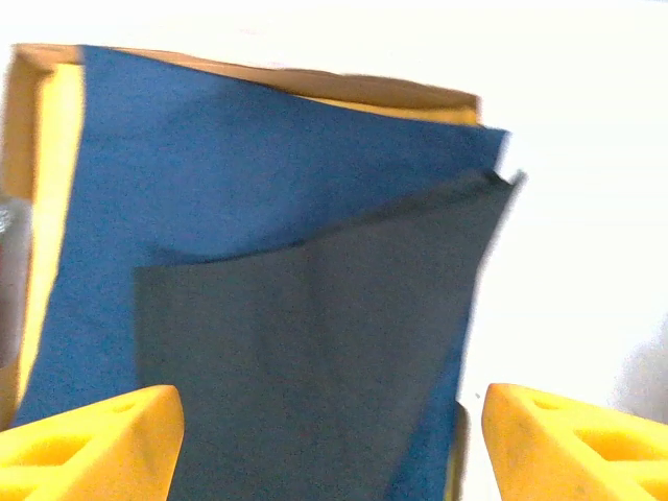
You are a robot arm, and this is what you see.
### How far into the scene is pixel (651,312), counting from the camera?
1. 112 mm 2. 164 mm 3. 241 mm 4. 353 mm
3

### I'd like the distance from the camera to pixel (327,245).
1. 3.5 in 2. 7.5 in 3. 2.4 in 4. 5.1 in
2

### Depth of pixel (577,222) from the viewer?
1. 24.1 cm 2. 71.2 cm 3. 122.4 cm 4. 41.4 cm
1

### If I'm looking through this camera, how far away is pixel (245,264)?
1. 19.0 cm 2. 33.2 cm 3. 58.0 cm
1

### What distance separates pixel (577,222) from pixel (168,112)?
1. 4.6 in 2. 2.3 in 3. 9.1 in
3

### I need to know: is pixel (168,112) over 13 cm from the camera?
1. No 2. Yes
2

